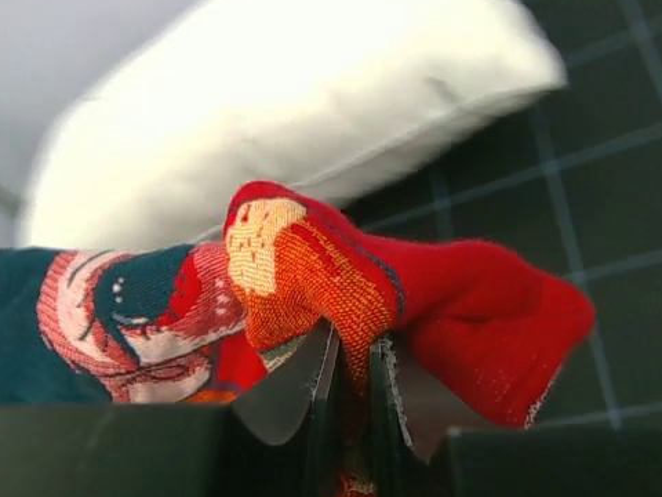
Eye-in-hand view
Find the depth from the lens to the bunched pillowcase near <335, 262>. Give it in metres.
Around 0.128 metres.
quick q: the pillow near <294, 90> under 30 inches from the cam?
Yes.
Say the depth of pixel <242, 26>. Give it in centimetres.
Around 46.7 centimetres.
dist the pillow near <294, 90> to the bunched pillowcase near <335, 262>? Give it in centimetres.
Around 32.8 centimetres.
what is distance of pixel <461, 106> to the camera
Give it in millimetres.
Around 404 millimetres.
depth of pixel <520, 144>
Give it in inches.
Around 19.2 inches.
